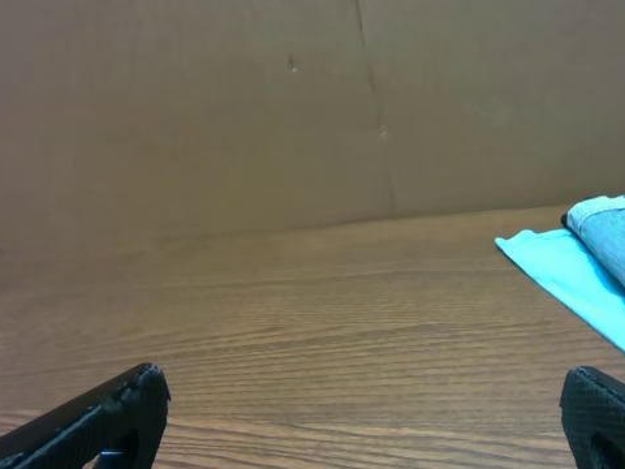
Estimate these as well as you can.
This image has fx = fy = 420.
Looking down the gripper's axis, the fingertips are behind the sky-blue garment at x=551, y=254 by 34.3cm.
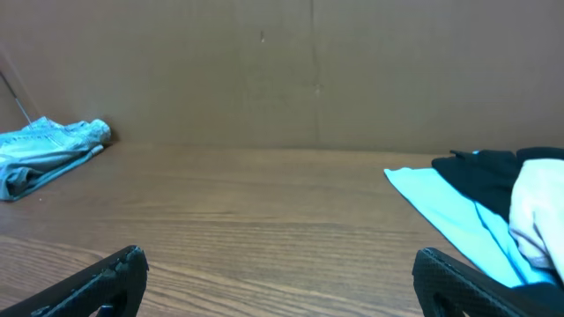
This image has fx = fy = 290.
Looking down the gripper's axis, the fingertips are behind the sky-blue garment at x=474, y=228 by 22.3cm.
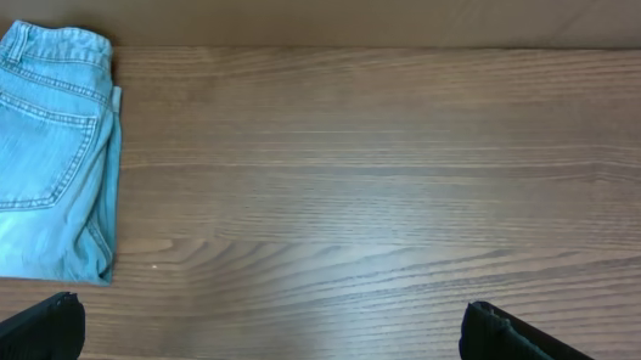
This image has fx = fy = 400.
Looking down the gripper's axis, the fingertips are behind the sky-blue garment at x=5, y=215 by 26.7cm.
